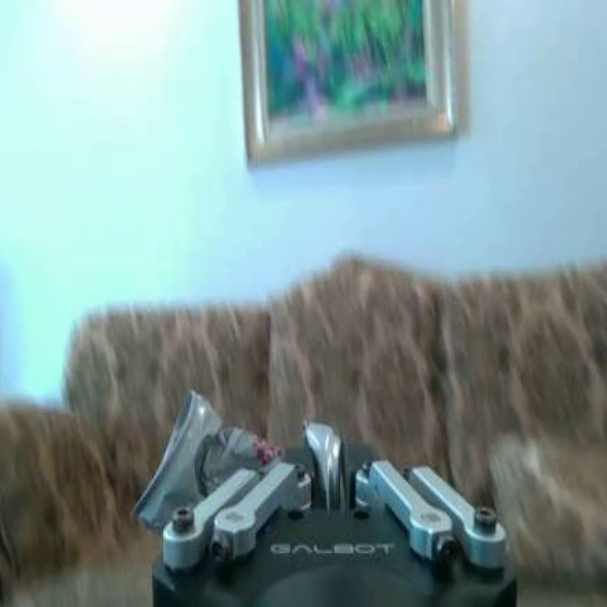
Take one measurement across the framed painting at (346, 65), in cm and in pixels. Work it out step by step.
Physical size ≈ 79.3 cm
Opposite edges: (243, 67), (452, 64)
Size in pixels = sqrt((452 - 243)^2 + (67 - 64)^2) = 209 px
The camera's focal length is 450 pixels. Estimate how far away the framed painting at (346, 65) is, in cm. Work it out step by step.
Depth = focal length * physical size / size in pixels = 450 * 79.3 / 209 = 170.7 cm
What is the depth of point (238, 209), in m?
1.807
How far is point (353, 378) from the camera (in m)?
1.381
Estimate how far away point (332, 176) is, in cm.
174.3
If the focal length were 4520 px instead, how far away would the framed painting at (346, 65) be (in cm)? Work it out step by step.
Depth = focal length * physical size / size in pixels = 4520 * 79.3 / 209 = 1715.0 cm
